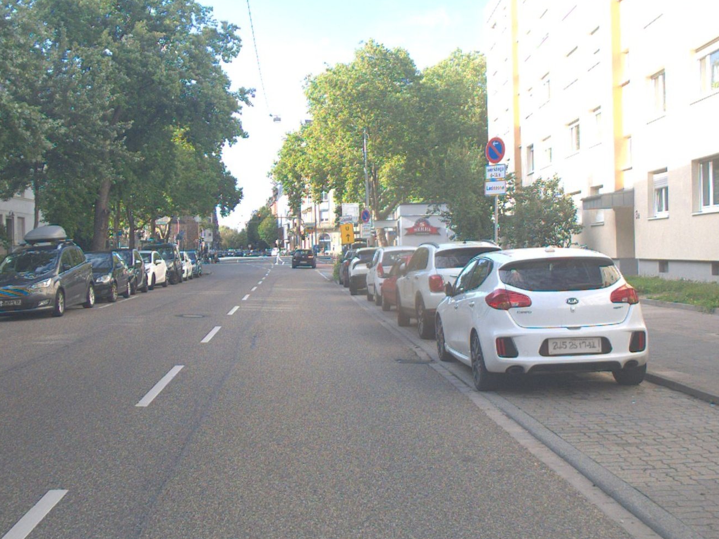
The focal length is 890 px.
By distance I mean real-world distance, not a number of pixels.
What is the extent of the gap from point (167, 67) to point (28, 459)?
39110mm

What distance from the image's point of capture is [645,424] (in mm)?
7700

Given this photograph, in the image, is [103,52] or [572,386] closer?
[572,386]

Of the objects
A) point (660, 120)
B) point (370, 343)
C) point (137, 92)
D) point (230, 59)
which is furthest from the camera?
point (230, 59)

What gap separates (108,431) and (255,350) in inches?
235

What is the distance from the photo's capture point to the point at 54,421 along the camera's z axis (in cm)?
752

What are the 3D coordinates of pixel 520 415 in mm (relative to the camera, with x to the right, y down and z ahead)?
(1551, 1346, 8741)

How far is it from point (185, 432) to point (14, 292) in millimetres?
13828

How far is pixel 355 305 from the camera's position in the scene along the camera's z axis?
24.3 meters

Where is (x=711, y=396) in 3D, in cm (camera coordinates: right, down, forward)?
(344, 119, 896)

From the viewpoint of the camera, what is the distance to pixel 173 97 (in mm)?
44472

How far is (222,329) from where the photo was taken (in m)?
16.6

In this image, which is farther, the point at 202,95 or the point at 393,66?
the point at 393,66

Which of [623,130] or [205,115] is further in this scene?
[205,115]

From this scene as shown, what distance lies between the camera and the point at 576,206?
34.7 meters

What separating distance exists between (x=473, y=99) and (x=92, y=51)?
147 feet

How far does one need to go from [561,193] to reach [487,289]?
24.7m

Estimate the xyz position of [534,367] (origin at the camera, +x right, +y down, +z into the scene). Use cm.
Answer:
(178, 96, 923)

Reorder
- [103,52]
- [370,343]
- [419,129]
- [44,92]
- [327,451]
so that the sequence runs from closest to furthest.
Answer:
[327,451] → [370,343] → [44,92] → [103,52] → [419,129]

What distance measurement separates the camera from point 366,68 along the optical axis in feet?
237

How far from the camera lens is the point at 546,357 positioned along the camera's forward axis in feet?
30.2

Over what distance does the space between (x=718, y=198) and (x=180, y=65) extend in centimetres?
2803

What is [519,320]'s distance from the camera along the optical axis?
924 centimetres
